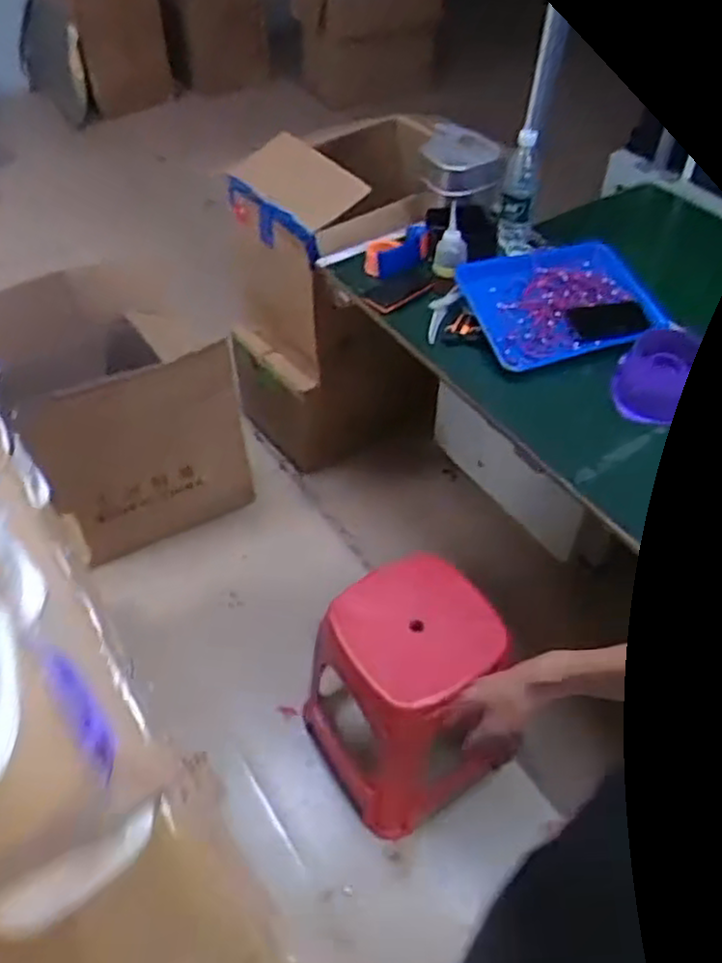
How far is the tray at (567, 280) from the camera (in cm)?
131.2
